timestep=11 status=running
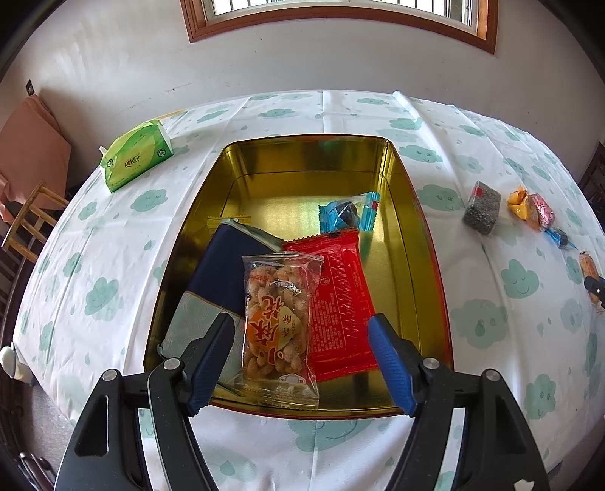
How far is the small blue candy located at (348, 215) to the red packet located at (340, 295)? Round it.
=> Taking depth into account, the small blue candy located at (348, 215) and the red packet located at (340, 295) are 0.07m apart.
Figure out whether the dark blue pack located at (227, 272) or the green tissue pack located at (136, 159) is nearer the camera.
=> Between the green tissue pack located at (136, 159) and the dark blue pack located at (227, 272), the lens is nearest to the dark blue pack.
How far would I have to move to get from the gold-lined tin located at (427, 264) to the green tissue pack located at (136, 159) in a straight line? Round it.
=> The distance from the gold-lined tin located at (427, 264) to the green tissue pack located at (136, 159) is 0.42m.
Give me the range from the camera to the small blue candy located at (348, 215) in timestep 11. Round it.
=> Relative to the camera, the small blue candy located at (348, 215) in timestep 11 sits at a depth of 0.18m.
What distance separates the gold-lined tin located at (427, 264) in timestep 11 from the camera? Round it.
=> The distance from the camera to the gold-lined tin located at (427, 264) in timestep 11 is 0.14m.
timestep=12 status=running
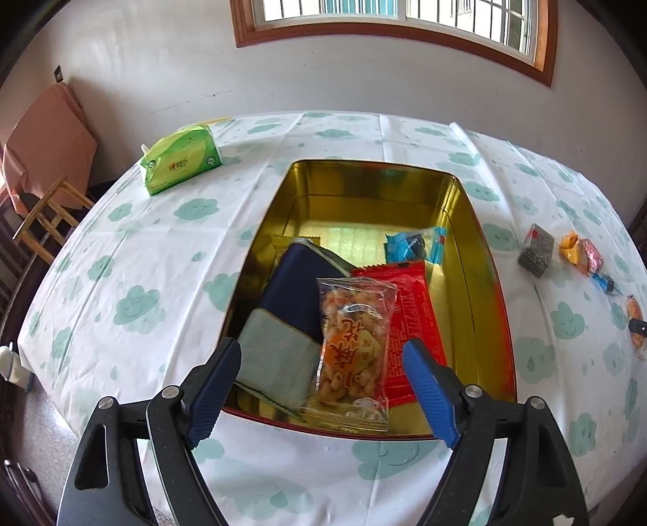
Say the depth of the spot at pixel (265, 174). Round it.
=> The distance from the camera to the spot at pixel (265, 174) is 0.32m.
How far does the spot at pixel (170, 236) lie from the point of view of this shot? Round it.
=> From the viewpoint of this photo, the spot at pixel (170, 236) is 0.26m away.
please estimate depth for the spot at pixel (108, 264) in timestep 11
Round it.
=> The camera is separated from the spot at pixel (108, 264) in timestep 11 by 0.21m.
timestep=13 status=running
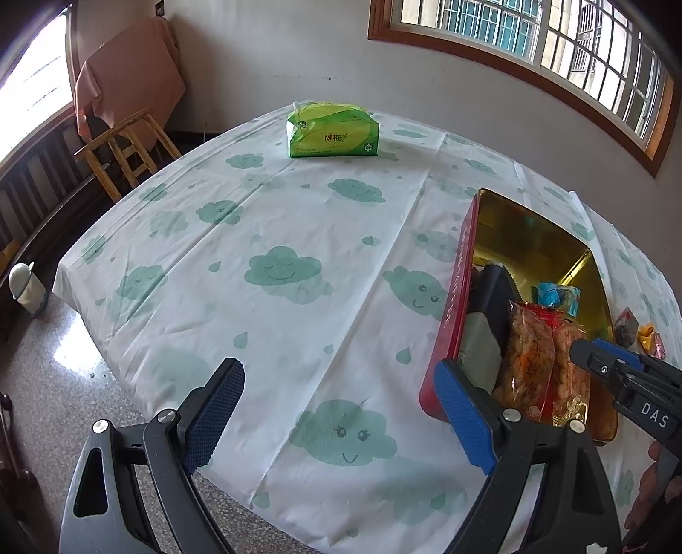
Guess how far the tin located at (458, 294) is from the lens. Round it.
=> Measured from the camera, the tin located at (458, 294) is 0.17m away.
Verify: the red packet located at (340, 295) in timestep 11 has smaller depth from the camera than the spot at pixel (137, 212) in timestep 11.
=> yes
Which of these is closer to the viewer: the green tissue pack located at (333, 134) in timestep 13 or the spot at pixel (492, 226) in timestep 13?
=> Out of the green tissue pack located at (333, 134) in timestep 13 and the spot at pixel (492, 226) in timestep 13, closest to the camera is the spot at pixel (492, 226) in timestep 13.
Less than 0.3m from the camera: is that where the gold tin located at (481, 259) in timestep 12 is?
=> yes
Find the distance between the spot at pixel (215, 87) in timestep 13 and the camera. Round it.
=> Seen from the camera, the spot at pixel (215, 87) in timestep 13 lies at a depth of 1.27m.
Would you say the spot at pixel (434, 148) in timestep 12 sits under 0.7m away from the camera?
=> yes
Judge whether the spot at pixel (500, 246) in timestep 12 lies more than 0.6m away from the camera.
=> no
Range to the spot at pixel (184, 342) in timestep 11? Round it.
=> From the look of it, the spot at pixel (184, 342) in timestep 11 is 0.12m from the camera.
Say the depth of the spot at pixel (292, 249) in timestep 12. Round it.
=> From the look of it, the spot at pixel (292, 249) in timestep 12 is 0.18m from the camera.
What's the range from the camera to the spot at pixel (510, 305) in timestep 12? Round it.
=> The range from the camera to the spot at pixel (510, 305) in timestep 12 is 0.18m.
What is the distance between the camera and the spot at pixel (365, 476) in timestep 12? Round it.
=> The spot at pixel (365, 476) in timestep 12 appears at a camera distance of 0.12m.
